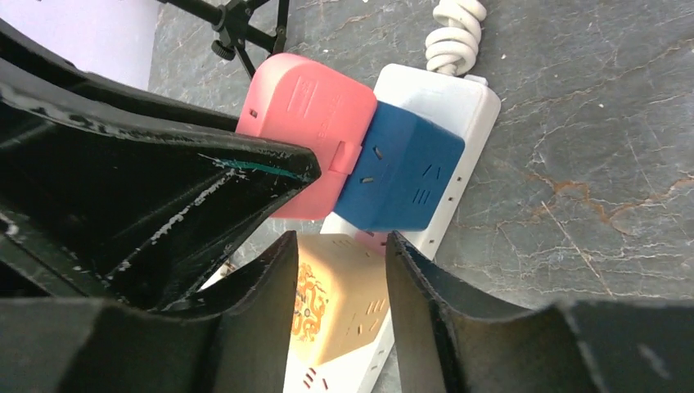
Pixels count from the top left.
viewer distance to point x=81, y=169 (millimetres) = 90
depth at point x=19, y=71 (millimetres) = 79
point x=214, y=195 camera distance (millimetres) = 117
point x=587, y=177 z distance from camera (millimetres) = 184
